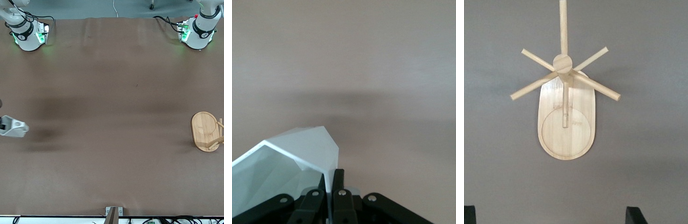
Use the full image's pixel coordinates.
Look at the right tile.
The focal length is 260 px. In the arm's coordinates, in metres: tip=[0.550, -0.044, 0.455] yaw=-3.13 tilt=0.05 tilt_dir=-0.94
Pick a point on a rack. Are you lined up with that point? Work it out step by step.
Rack: at (566, 119)
Spot straight below the gripper: (567, 141)
Error right in the image ≈ 0.000 m
Error up in the image ≈ 0.055 m
Image right, in the arm's axes = (cos(yaw), sin(yaw)) = (cos(-3.13), sin(-3.13)) = (-1.000, -0.012)
Image up, in the arm's axes = (-sin(yaw), cos(yaw)) = (0.012, -1.000)
Move = error right × image right + error up × image up = 0.000 × (-1.000, -0.012) + 0.055 × (0.012, -1.000) = (0.001, -0.055) m
New position = tip + move = (0.550, -0.044) + (0.001, -0.055) = (0.551, -0.099) m
Length of the move = √(0.001² + (-0.055)²) = 0.055 m
Lined up (within 0.02 m)? 0.055 ≥ 0.02, so no
